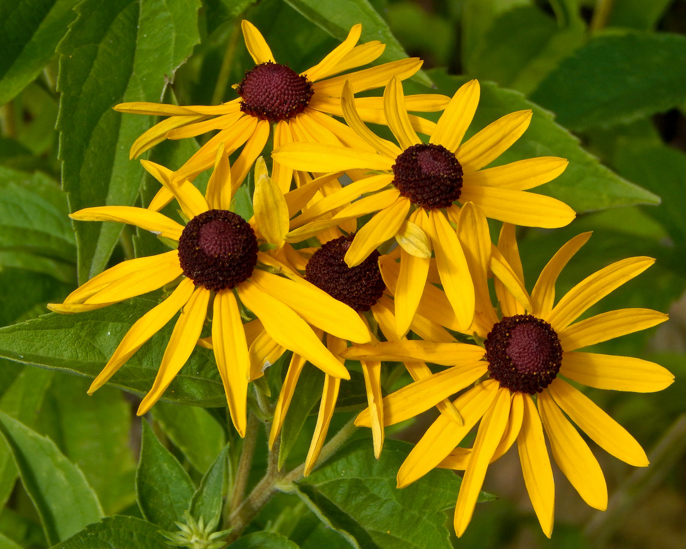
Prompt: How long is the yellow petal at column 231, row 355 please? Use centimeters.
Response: 2.7

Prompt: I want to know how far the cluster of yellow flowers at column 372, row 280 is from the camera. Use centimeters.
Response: 20.5

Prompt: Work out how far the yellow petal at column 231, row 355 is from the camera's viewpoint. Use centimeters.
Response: 19.8

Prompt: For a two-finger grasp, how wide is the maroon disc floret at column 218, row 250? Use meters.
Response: 0.015

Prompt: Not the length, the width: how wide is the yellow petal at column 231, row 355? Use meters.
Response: 0.006

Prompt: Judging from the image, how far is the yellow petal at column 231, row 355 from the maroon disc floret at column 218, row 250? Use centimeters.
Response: 2.0

